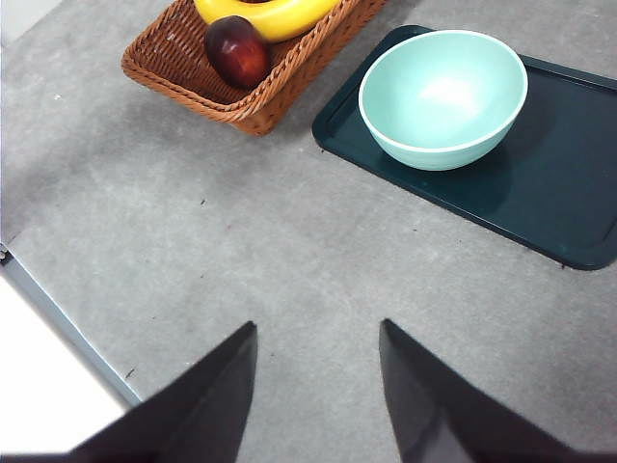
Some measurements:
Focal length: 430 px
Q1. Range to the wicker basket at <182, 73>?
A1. About 48.0 cm

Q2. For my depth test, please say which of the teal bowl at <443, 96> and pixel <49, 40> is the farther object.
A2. Pixel <49, 40>

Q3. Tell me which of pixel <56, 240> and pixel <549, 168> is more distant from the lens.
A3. Pixel <56, 240>

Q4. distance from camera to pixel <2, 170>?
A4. About 50.8 cm

